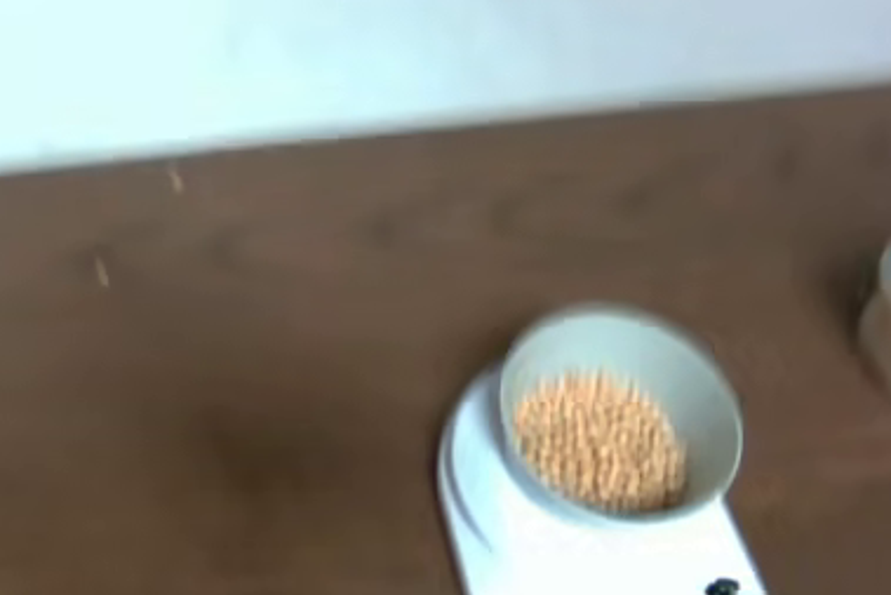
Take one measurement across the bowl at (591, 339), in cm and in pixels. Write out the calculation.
Actual span ≈ 11.3 cm
Edges: (620, 309), (620, 523)
Span in the image = 523 - 309 = 214 px
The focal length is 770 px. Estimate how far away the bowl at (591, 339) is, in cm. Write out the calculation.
Distance from the camera = focal length · actual span / span in the image = 770 · 11.3 / 214 = 40.7 cm
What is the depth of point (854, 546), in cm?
43.4
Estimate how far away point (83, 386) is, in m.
0.47
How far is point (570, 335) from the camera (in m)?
0.41
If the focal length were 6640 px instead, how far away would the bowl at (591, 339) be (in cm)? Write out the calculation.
Distance from the camera = focal length · actual span / span in the image = 6640 · 11.3 / 214 = 350.6 cm
